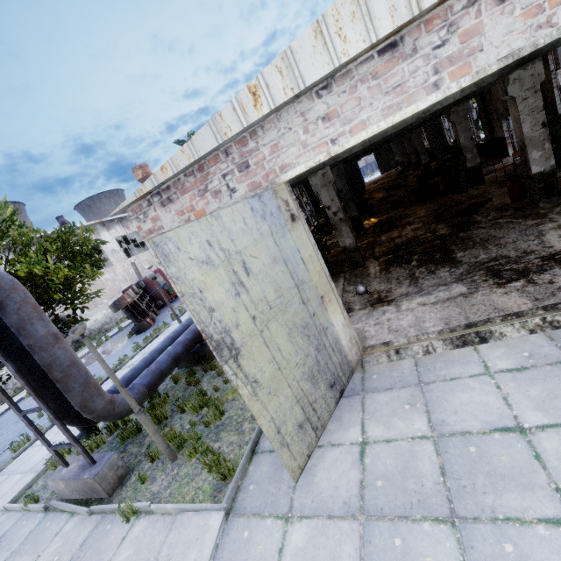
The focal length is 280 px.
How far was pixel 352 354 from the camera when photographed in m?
5.62

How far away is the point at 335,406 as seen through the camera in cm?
493

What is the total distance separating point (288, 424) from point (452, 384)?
268 centimetres

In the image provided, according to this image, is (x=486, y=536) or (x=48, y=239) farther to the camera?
(x=48, y=239)

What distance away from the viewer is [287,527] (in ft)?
11.9

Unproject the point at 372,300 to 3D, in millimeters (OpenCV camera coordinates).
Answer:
(2643, 564, 8016)

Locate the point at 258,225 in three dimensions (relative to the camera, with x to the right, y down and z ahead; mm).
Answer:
(-342, -838, 4293)

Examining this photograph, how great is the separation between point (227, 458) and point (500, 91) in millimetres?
11830

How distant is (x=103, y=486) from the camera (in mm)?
5594

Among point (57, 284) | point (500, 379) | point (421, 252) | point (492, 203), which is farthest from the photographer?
point (492, 203)

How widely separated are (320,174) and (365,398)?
25.1ft

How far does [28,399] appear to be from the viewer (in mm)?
16422

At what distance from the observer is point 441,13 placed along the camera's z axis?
366 centimetres

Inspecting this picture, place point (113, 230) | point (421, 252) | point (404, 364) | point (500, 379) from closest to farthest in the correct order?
point (500, 379)
point (404, 364)
point (421, 252)
point (113, 230)

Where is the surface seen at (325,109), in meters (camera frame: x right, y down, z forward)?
(0.71, -2.70, 4.42)

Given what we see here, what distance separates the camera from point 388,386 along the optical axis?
16.4ft

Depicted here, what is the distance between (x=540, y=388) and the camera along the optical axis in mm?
3777

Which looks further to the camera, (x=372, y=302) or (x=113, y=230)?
(x=113, y=230)

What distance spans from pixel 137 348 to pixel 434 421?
48.7 feet

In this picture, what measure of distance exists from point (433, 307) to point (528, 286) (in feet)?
5.67

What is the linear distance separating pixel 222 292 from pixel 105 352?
1889 cm

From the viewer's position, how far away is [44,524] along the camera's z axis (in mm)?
5816
